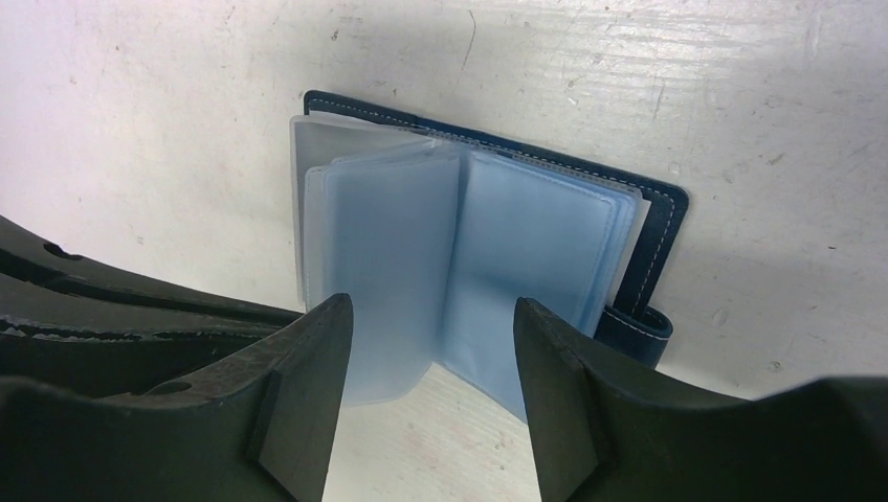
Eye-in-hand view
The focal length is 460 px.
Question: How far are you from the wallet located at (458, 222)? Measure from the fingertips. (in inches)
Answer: My estimate: 1.6 in.

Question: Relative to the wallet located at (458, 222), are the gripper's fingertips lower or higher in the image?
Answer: The gripper's fingertips are lower in the image.

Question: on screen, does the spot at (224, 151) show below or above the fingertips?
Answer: In the photo, the spot at (224, 151) is above the fingertips.

